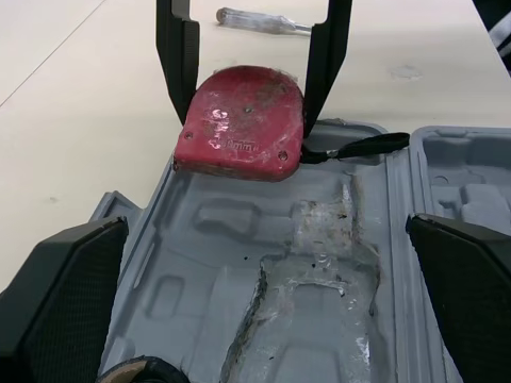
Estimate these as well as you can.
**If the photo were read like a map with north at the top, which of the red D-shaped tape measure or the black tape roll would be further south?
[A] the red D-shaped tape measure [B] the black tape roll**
[B]

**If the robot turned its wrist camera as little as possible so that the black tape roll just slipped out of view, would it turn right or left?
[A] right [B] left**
[A]

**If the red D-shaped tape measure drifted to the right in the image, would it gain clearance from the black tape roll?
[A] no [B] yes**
[B]

